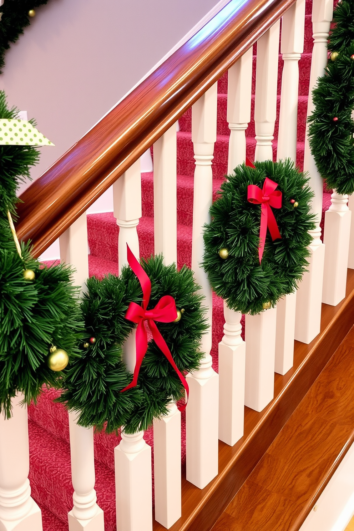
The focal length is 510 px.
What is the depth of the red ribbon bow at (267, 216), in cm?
108.1
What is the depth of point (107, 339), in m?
0.886
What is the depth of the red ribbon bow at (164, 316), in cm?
87.5
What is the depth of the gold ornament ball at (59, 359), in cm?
66.2
